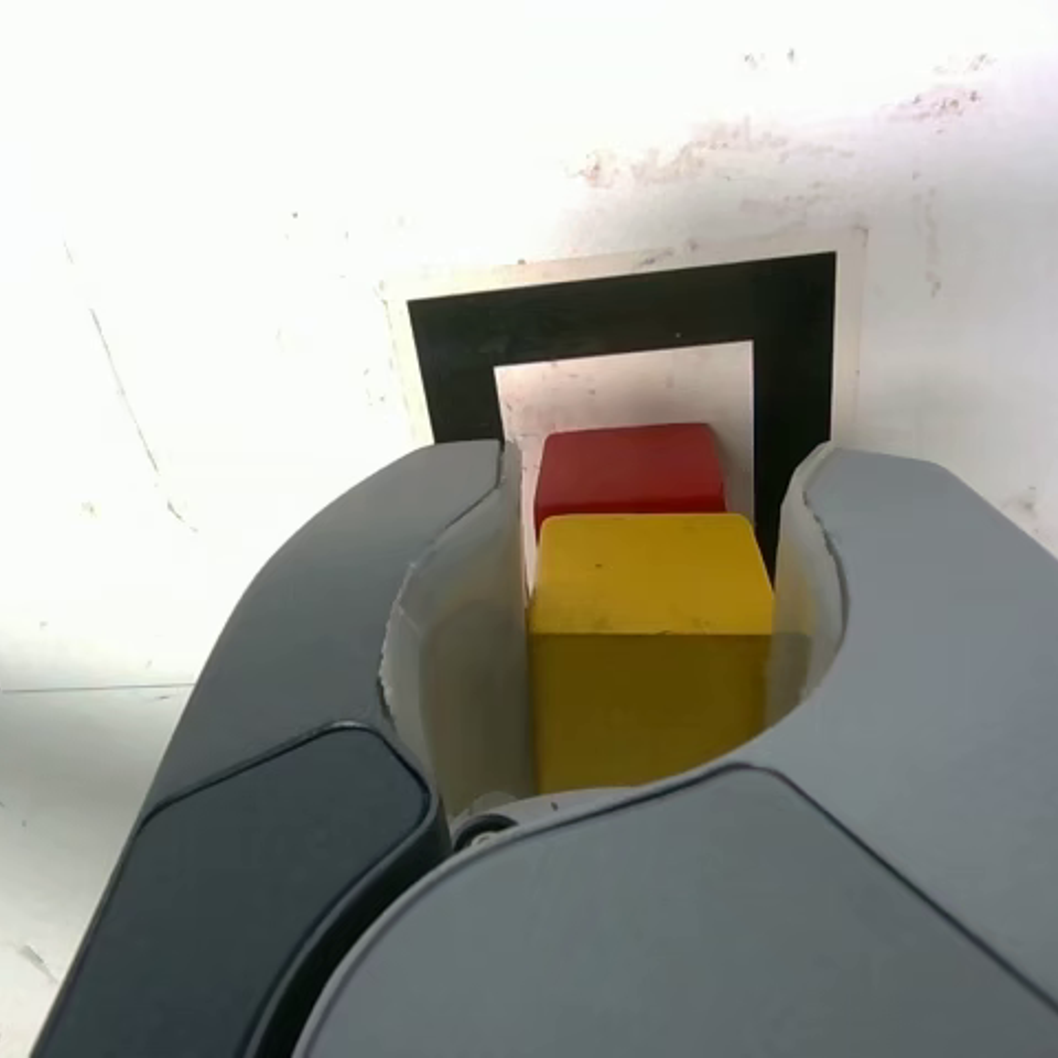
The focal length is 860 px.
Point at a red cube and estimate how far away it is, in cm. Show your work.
Position in the image: (629, 468)
Edges: (536, 485), (720, 462)
Size in pixels = sqrt((720 - 536)^2 + (485 - 462)^2) = 185 px
Physical size: about 4.1 cm
Distance = focal length * physical size / size in pixels = 860 * 4.1 / 185 = 19.1 cm
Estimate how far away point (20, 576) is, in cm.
25.4
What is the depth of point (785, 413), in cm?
20.7
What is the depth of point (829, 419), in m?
0.206
